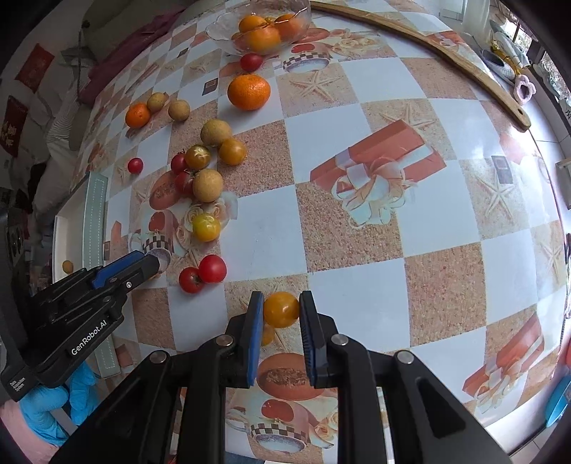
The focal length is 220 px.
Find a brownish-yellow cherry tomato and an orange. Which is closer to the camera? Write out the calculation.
Brownish-yellow cherry tomato: pixel (280, 306), depth: about 11.2 cm
Orange: pixel (248, 91), depth: about 14.9 cm
Depths: 11.2 < 14.9
Answer: brownish-yellow cherry tomato
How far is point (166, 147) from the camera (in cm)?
20.7
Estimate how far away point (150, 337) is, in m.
0.188
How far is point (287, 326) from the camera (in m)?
0.114
